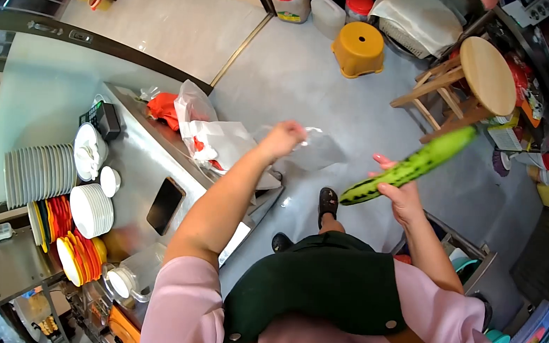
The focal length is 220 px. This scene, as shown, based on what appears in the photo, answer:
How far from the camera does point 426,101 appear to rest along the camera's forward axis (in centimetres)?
105.1

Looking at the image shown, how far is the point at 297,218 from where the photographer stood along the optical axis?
1.276 m

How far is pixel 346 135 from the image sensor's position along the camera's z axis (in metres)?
1.189

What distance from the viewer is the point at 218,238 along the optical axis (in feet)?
1.047

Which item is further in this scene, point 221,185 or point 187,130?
point 187,130

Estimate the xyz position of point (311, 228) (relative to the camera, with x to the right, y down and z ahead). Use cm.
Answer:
(22.4, 34.3, 125.0)

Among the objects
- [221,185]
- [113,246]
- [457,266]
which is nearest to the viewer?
[221,185]

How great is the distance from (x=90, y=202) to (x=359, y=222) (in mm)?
1303

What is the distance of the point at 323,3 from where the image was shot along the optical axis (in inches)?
33.55

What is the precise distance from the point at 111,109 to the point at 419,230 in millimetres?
916

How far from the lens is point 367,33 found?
86.5cm

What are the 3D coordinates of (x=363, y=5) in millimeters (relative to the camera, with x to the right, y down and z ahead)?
(464, -888, 817)

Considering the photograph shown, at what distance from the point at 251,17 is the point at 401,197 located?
1454 mm

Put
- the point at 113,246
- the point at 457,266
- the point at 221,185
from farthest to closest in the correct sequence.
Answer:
the point at 113,246 → the point at 457,266 → the point at 221,185

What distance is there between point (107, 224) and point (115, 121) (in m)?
0.348

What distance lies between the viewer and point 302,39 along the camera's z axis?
114.3cm

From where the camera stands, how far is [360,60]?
97.7cm

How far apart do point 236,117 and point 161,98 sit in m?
0.638

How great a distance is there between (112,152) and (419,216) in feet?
2.885

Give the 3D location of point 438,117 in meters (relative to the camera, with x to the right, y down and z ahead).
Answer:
(1.008, -0.348, 1.015)

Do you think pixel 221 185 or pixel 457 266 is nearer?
pixel 221 185

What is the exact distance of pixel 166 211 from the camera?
1.735 feet
